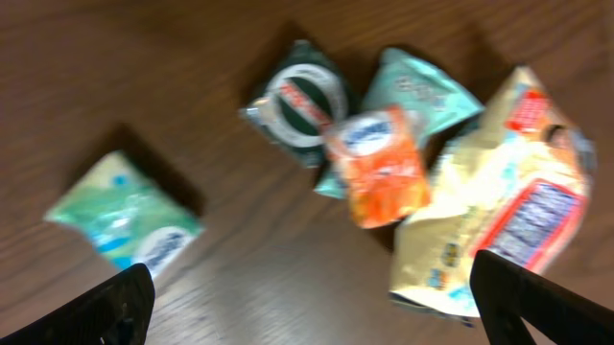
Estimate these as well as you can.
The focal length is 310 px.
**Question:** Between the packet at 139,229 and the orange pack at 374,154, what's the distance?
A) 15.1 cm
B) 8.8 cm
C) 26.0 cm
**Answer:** A

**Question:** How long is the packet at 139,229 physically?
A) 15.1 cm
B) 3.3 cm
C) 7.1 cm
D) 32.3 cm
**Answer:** C

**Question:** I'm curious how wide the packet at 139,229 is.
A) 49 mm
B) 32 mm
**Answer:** A

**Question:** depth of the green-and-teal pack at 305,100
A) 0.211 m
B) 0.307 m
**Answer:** A

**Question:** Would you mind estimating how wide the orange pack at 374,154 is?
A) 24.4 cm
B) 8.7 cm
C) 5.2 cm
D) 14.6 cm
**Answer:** C

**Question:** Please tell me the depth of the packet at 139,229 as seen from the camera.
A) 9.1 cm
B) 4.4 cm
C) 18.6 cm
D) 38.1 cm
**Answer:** C

